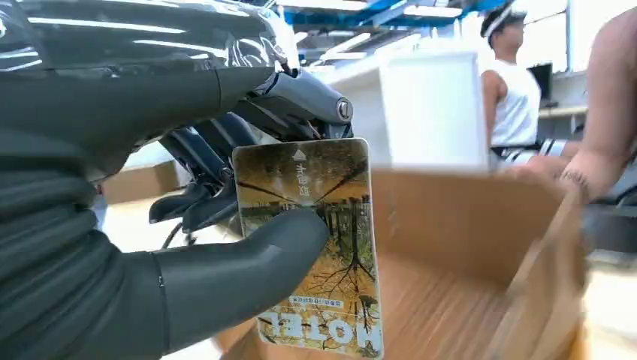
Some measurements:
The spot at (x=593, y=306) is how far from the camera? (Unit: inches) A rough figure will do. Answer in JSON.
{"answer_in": 9}
